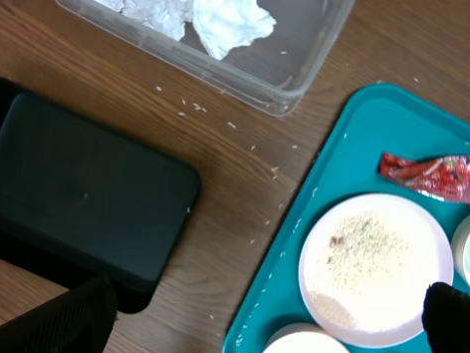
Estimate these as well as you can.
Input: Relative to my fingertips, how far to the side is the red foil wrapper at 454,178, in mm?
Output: Right: 212 mm
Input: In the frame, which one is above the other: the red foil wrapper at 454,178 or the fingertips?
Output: The red foil wrapper at 454,178
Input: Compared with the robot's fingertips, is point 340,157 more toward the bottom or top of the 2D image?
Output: Top
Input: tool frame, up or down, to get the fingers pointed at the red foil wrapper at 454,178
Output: Down
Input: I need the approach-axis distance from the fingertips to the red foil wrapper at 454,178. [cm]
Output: Approximately 26.4 cm
